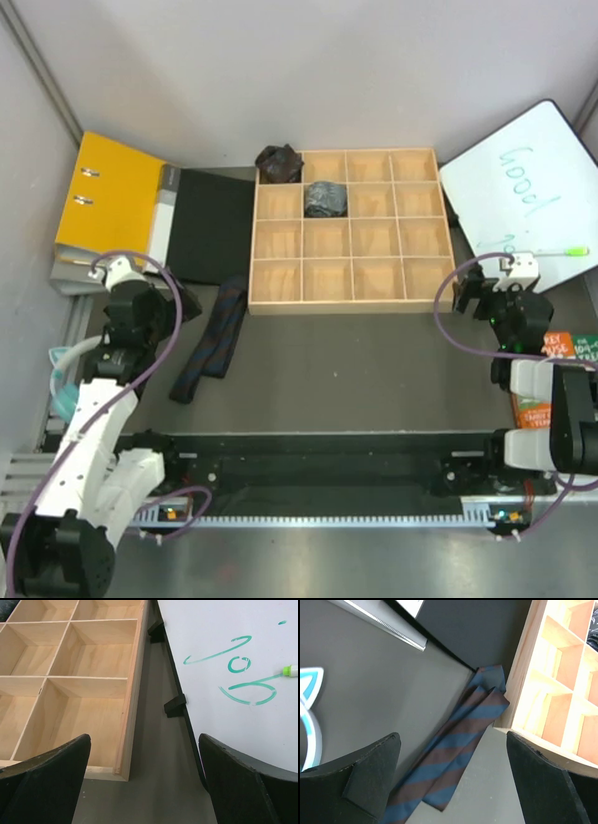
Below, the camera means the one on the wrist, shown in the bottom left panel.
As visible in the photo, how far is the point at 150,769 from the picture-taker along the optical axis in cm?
21.5

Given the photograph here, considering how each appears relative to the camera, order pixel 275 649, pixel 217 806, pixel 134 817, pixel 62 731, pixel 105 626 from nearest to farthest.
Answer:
pixel 217 806 < pixel 275 649 < pixel 134 817 < pixel 62 731 < pixel 105 626

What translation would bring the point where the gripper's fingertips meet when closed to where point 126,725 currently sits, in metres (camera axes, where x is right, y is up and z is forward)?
(-0.020, 0.007, 0.046)

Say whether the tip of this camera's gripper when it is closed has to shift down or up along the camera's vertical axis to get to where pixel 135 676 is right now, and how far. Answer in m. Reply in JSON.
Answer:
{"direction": "up", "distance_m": 0.067}

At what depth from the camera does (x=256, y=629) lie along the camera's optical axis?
0.189m

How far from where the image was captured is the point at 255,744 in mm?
158

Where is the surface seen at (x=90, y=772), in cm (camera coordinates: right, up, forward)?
(-5.6, -5.6, 17.3)

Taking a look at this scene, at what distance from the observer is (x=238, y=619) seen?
20.7cm

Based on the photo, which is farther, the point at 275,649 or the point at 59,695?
the point at 59,695

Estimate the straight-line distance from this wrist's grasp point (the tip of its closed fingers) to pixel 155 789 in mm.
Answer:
86

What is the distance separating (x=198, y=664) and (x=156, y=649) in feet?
0.342

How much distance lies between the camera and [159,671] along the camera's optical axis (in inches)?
11.11

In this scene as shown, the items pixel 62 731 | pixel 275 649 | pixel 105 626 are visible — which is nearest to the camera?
pixel 275 649

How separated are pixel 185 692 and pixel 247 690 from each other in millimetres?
71

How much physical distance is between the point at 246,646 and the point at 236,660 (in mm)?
16

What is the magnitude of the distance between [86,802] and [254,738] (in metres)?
0.186

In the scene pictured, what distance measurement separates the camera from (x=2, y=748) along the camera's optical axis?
0.785 ft

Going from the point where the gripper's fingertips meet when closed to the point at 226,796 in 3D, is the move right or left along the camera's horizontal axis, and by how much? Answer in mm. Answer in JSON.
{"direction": "right", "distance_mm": 47}

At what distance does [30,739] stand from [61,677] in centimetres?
8.2

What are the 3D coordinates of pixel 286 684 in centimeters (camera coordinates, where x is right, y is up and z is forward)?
(11.9, 2.5, 15.6)

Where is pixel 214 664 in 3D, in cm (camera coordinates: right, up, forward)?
(7.5, 5.7, 20.9)

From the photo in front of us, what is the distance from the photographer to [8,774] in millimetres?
70

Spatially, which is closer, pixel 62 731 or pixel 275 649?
pixel 275 649

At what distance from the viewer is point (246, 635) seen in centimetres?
19.4

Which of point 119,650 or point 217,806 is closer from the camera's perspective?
point 217,806

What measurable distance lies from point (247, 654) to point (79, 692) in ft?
0.695

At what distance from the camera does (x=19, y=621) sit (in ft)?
1.033
